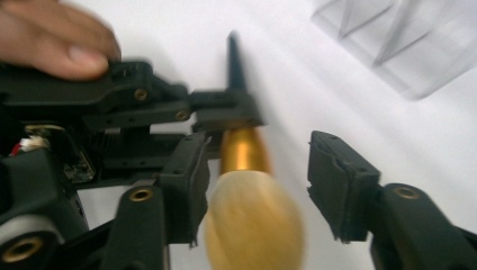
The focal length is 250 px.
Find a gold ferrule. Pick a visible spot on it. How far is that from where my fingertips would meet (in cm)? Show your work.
Where the fingertips would meet: at (257, 149), depth ≈ 11.2 cm
Gold ferrule: at (244, 154), depth ≈ 12.7 cm
Ahead = object depth − fingertip depth = 12.7 − 11.2 = 1.5 cm
Right of the fingertips ≈ -0.5 cm
Down from the fingertips ≈ 0.4 cm
Distance = √(ahead² + right² + down²) = √(1.5² + (-0.5)² + 0.4²) = 1.6 cm
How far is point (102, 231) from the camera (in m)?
0.061
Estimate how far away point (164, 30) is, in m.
0.264
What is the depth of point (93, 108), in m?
0.109
